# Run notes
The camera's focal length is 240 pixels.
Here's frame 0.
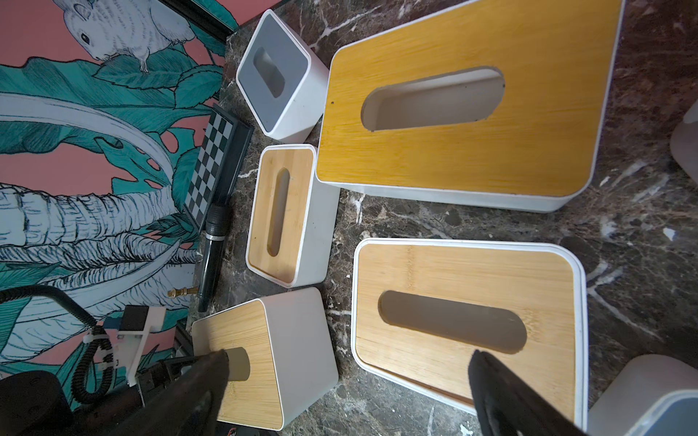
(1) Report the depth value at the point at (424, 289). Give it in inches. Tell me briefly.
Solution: About 8.5in.
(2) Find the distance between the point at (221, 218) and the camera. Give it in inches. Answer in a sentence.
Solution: The camera is 19.6in from the point at (221, 218).
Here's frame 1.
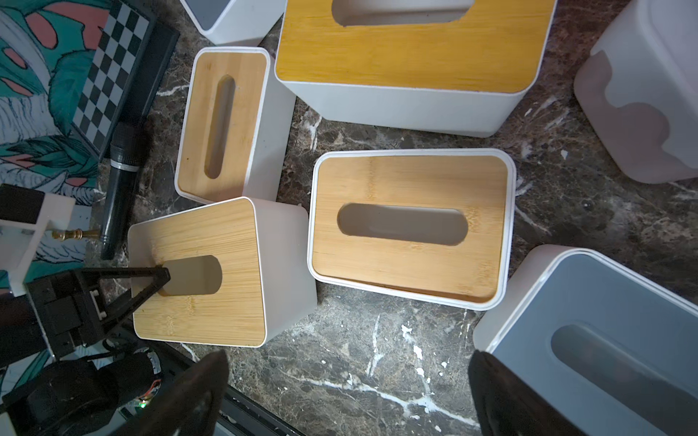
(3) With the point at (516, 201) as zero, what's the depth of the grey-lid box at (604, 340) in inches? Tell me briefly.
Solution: -2.6in, approximately.
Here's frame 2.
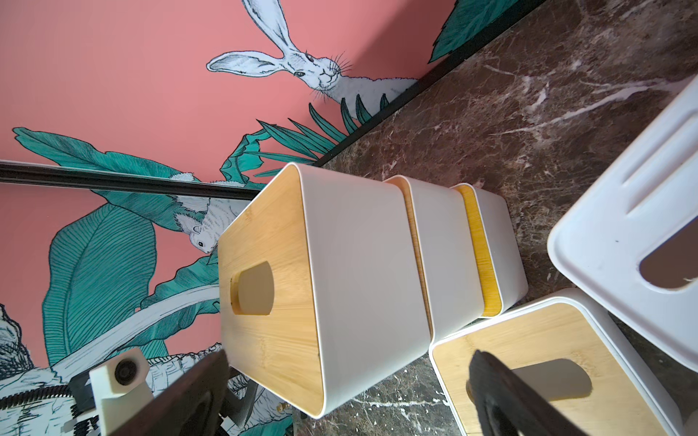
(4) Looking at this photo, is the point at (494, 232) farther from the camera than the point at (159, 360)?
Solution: Nope.
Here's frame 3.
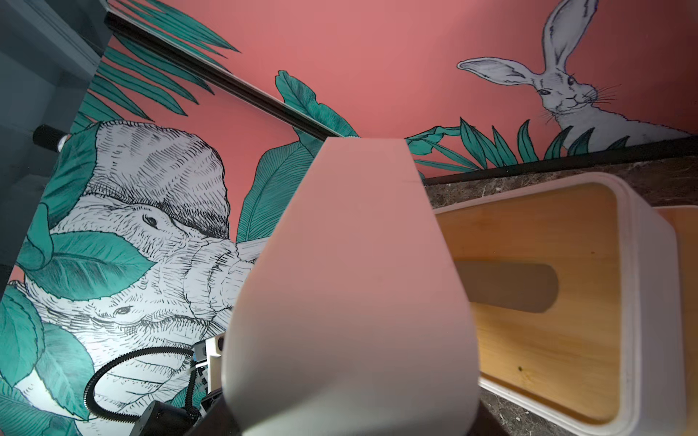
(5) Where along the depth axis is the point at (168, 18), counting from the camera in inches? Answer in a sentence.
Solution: I'd estimate 21.0in.
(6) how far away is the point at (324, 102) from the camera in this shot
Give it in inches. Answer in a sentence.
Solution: The camera is 25.1in from the point at (324, 102).
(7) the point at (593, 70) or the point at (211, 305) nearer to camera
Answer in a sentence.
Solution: The closer one is the point at (593, 70).
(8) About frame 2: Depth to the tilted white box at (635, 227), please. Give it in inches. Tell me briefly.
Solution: Close to 6.8in.
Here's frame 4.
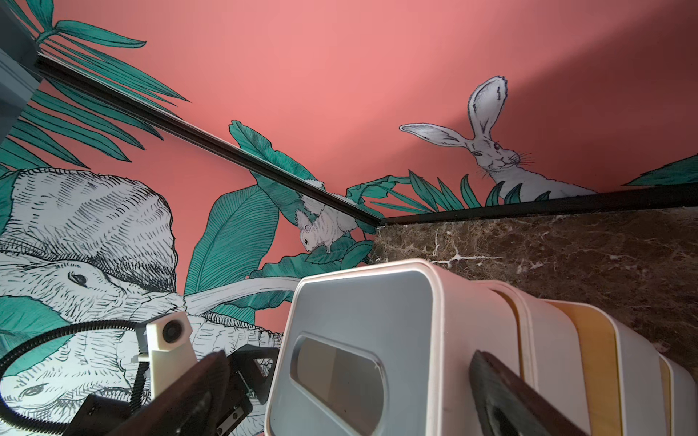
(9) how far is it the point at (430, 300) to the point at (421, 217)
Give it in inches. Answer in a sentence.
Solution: It's about 26.1in.
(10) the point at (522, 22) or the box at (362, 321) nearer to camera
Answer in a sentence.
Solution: The box at (362, 321) is nearer the lens.
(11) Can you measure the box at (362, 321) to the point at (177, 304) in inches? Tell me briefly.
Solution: ~27.7in
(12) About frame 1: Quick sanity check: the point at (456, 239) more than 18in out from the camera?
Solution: Nope.
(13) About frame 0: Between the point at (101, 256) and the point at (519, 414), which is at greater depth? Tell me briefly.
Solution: Probably the point at (101, 256).
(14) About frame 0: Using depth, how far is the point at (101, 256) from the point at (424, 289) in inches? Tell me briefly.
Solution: ~26.3in
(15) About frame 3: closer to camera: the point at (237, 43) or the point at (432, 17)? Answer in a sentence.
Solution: It looks like the point at (432, 17) is nearer.
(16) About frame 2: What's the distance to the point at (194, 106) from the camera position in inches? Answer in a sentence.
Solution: It's about 17.3in away.
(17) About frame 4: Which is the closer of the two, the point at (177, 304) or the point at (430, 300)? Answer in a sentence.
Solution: The point at (430, 300) is in front.
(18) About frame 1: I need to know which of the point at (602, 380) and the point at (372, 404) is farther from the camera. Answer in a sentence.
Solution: The point at (372, 404) sits farther back.
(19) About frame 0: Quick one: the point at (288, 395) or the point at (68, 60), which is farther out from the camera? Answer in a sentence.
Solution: My answer is the point at (68, 60).
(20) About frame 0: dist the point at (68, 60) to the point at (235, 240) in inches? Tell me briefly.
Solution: ~16.6in
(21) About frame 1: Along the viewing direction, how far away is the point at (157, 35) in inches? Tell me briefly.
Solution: 15.2in, roughly.
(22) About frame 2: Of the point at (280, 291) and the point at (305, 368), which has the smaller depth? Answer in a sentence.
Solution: The point at (305, 368) is closest.
